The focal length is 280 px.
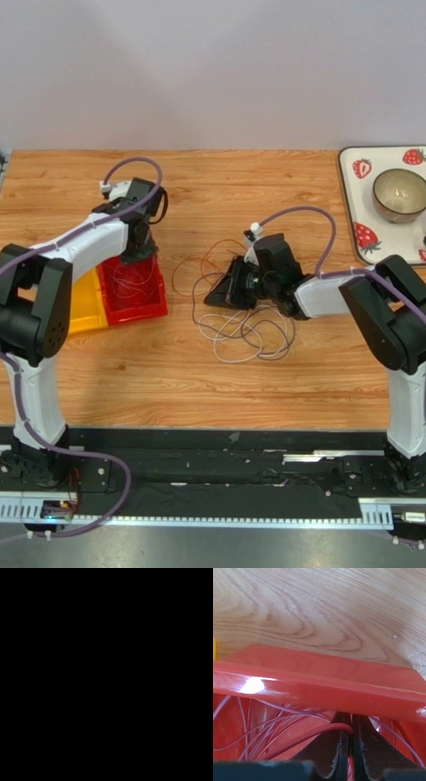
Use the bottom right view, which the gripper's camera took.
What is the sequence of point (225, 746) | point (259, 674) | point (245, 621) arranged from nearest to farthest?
point (259, 674) → point (225, 746) → point (245, 621)

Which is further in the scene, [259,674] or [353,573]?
[353,573]

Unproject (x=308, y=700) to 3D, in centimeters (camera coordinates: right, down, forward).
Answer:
(-0.4, 0.9, 9.9)

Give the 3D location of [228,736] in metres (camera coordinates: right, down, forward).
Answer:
(-0.047, 0.033, 0.150)

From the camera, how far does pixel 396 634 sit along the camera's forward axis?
16.1 centimetres

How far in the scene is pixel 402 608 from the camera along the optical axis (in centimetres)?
15.7

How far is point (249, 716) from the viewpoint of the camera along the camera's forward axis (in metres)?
0.17

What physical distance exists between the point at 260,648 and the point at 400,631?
0.08 metres

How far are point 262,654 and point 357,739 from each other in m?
0.08

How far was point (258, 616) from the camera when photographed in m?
0.17

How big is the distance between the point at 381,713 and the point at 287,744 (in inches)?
3.78

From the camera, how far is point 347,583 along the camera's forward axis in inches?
6.14

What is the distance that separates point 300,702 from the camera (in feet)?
0.33

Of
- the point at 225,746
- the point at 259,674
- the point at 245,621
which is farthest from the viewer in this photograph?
the point at 245,621

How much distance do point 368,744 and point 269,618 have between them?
0.10 m

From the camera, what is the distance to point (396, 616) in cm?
15.8

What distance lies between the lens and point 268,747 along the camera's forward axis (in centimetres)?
18.5

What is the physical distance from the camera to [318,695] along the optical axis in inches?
3.86

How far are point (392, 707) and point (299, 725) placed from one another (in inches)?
3.69

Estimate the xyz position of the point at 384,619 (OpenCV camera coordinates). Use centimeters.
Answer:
(3.9, -3.3, 15.9)

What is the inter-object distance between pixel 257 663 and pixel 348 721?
0.05 m

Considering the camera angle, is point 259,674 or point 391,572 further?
point 391,572

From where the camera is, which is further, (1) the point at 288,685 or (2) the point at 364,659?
(2) the point at 364,659
